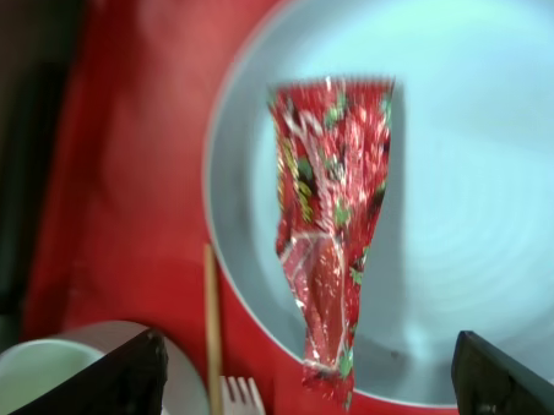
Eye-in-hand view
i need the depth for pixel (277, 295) 19.8 cm.
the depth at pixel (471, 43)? 14.5 cm.
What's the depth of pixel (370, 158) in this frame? 16.3 cm.
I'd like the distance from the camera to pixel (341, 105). 16.5 cm.
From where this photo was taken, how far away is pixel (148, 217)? 21.6 cm.
